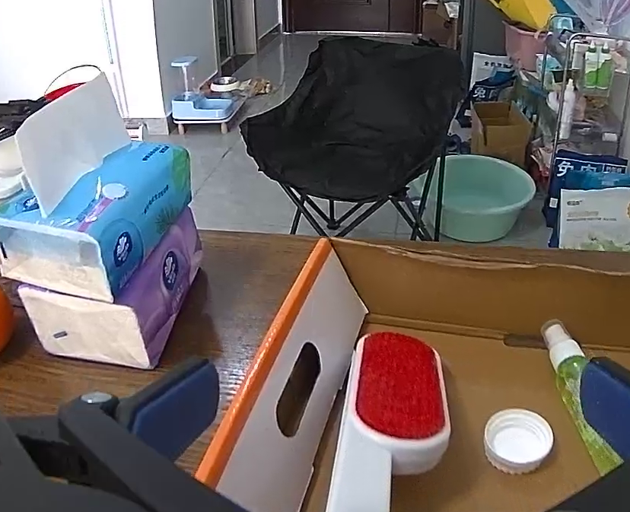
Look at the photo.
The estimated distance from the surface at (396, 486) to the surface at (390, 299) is 0.15 metres.
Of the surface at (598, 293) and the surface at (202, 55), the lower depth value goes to the surface at (598, 293).
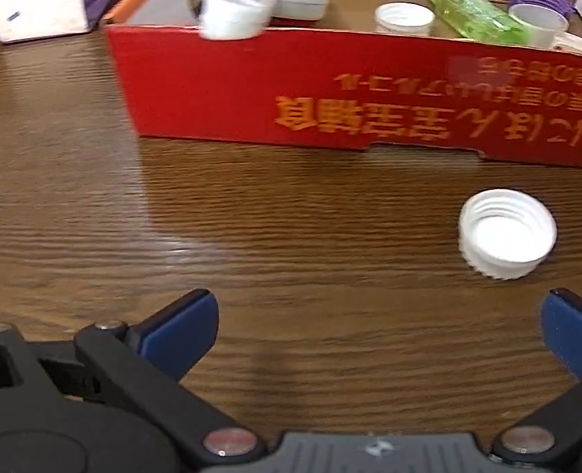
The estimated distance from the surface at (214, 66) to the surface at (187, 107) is 0.03 metres.
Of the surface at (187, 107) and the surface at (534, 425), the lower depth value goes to the surface at (534, 425).
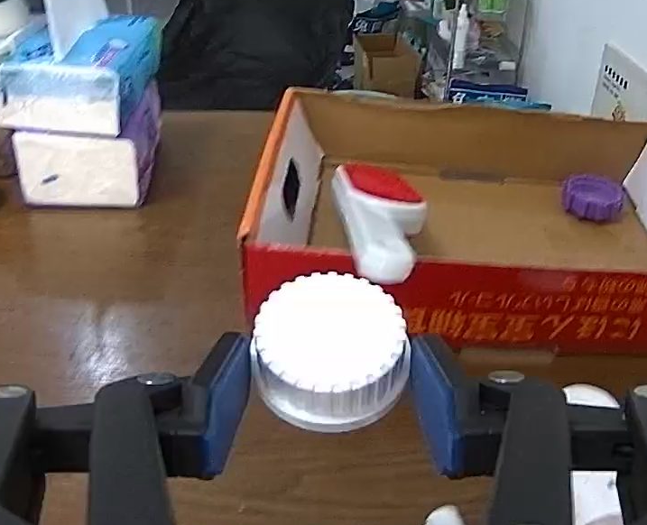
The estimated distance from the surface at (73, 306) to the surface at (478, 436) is 0.37 metres.
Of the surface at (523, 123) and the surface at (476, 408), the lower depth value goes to the surface at (476, 408).
